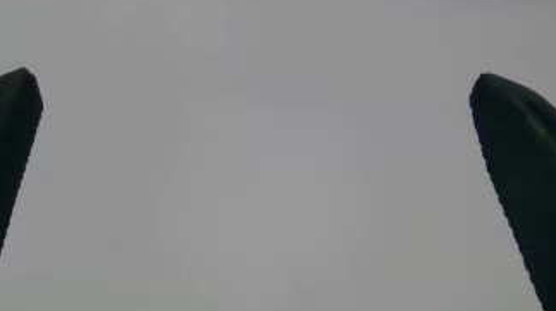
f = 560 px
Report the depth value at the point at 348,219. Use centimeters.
About 28.8 cm.
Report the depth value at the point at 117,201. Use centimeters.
About 26.9 cm.
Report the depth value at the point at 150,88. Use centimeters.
About 32.5 cm.
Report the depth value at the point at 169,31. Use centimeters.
About 36.5 cm.
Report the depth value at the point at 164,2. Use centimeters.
About 38.6 cm.
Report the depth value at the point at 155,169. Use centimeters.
About 28.7 cm.
